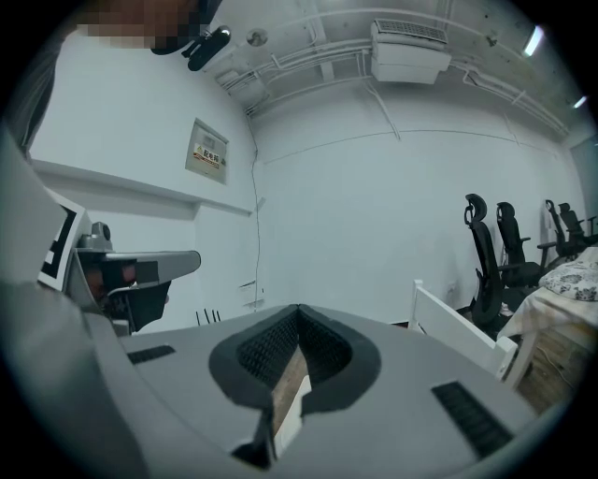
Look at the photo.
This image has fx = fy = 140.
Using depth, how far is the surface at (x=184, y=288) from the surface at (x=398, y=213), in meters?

1.87

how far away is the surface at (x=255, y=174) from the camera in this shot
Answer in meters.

1.57

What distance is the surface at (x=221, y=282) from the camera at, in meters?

1.08

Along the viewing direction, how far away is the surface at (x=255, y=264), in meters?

1.50

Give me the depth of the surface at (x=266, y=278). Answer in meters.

1.52

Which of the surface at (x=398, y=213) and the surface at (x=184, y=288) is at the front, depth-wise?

surface at (x=184, y=288)

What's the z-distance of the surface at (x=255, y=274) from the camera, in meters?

1.47

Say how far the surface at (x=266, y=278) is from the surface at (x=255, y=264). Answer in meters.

0.20

